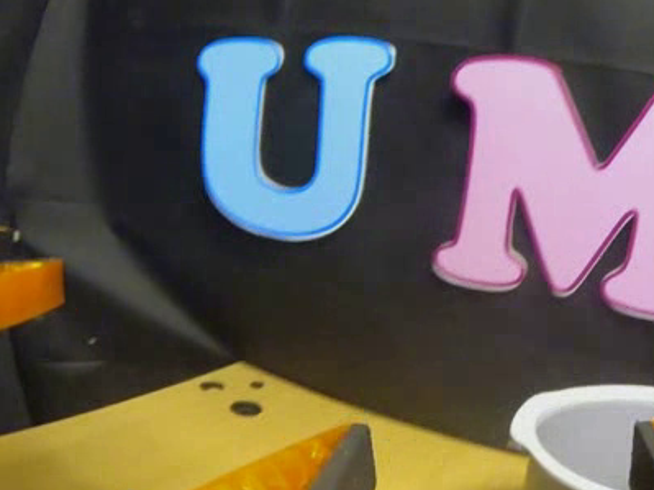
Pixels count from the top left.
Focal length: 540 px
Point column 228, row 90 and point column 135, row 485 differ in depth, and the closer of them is point column 135, row 485.
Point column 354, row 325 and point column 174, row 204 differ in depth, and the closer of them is point column 354, row 325.
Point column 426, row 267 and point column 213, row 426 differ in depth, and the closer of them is point column 426, row 267.
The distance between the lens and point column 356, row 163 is 63.5 cm.
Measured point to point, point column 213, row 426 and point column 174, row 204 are 39.7 cm apart.
